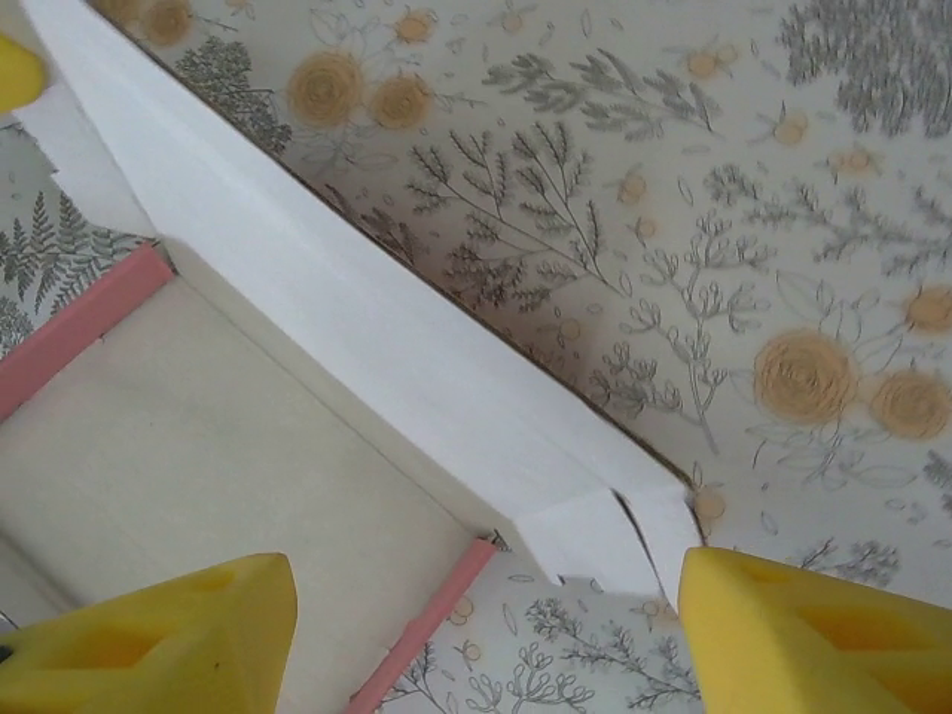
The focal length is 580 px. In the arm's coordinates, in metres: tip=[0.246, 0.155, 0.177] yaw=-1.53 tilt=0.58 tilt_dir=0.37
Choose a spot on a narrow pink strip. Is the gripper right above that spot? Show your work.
Narrow pink strip: at (127, 286)
Where the gripper would land: (561, 474)
Offset right in the picture ≈ -0.184 m
Offset up in the picture ≈ 0.087 m
Picture right, in the arm's axes = (cos(yaw), sin(yaw)) = (cos(-1.53), sin(-1.53)) = (0.041, -0.999)
Picture up, in the arm's axes = (-sin(yaw), cos(yaw)) = (0.999, 0.041)
Move = offset right × picture right + offset up × picture up = -0.184 × (0.041, -0.999) + 0.087 × (0.999, 0.041) = (0.079, 0.187) m
Target = tip + move = (0.246, 0.155) + (0.079, 0.187) = (0.325, 0.342) m
Length of the move = √(0.079² + 0.187²) = 0.203 m
Lined up (within 0.02 m)? 0.203 ≥ 0.02, so no
